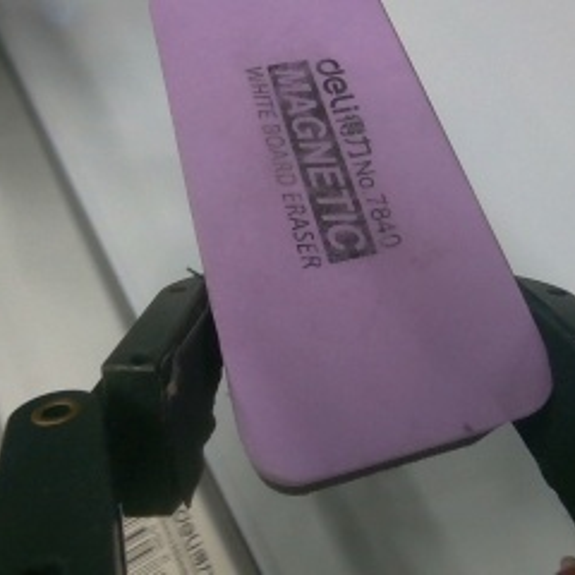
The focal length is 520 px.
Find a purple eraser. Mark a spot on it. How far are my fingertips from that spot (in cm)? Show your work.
Where the fingertips would meet: pixel (349, 317), depth ≈ 11.2 cm
Purple eraser: pixel (382, 341), depth ≈ 7.3 cm
Ahead = object depth - fingertip depth = 7.3 - 11.2 = -3.9 cm
Right of the fingertips ≈ 0.2 cm
Down from the fingertips ≈ 0.1 cm
Straight-line distance = sqrt(ahead^2 + right^2 + down^2) = sqrt((-3.9)^2 + 0.2^2 + 0.1^2) = 3.9 cm
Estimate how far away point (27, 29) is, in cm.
22.9
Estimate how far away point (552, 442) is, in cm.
8.0
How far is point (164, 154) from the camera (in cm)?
19.4
